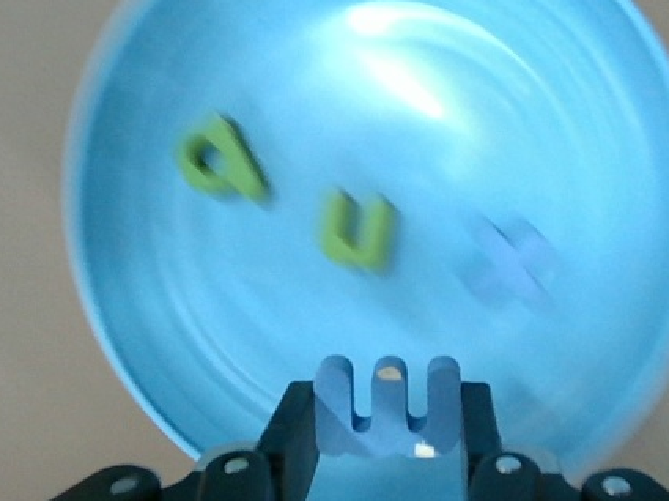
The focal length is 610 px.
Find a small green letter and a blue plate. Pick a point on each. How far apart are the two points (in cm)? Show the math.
Small green letter: at (216, 161), depth: about 21.2 cm
Blue plate: at (383, 126), depth: about 20.5 cm
Difference in the image plane: about 6.0 cm
Depth difference = 21.2 - 20.5 = 0.7 cm
Total distance = sqrt(difference in the image plane^2 + depth difference^2) = sqrt(6.0^2 + 0.7^2) = 6.0 cm
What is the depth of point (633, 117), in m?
0.183
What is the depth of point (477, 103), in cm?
20.0
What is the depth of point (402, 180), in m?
0.206
